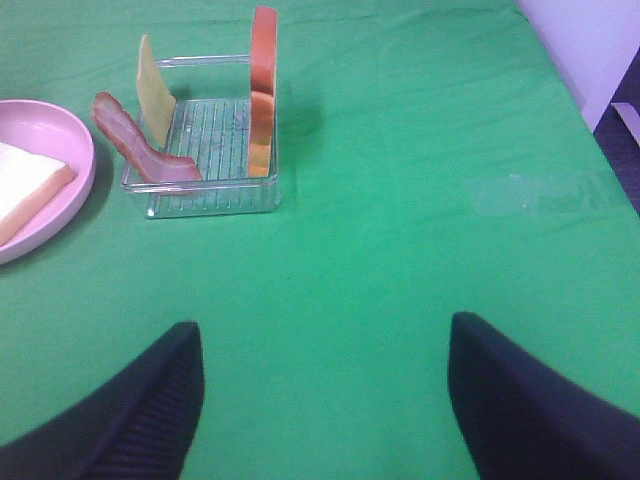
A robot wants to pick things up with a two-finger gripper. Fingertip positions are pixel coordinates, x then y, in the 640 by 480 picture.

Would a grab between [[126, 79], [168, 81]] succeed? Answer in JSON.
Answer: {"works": true}

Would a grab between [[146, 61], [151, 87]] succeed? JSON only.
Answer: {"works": false, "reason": "finger_hits_object"}

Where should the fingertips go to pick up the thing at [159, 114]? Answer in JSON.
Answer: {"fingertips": [[127, 94], [168, 84]]}

